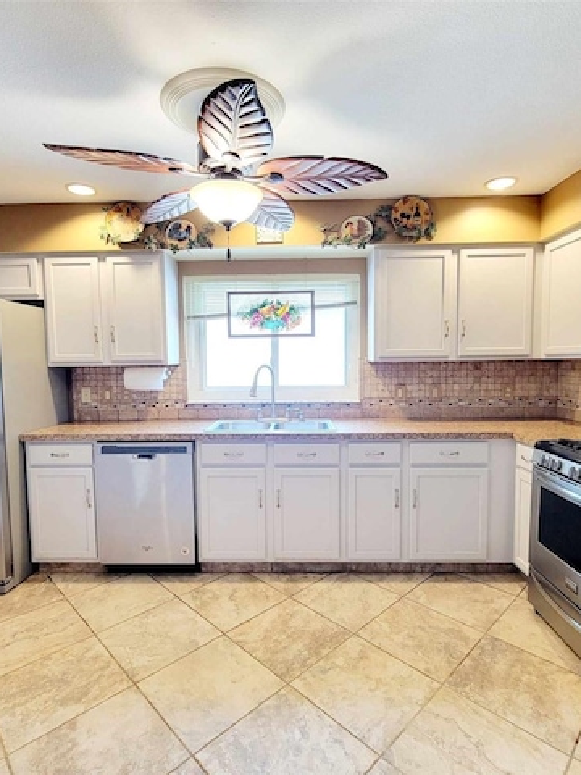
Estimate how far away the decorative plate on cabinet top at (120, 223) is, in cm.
277.1
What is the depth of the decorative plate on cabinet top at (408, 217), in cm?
271.7
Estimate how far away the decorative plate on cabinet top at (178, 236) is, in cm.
274.0
